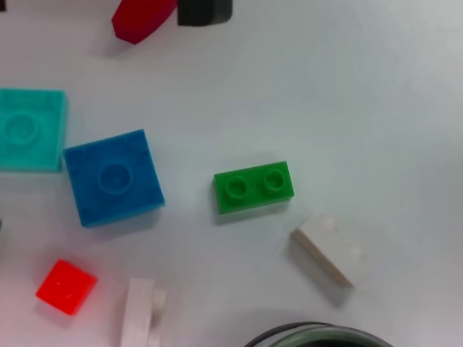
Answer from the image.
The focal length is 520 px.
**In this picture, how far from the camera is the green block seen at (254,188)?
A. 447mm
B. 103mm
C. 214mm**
C. 214mm

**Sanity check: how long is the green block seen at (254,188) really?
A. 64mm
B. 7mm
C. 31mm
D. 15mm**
C. 31mm

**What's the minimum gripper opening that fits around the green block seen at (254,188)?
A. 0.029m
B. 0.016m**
B. 0.016m

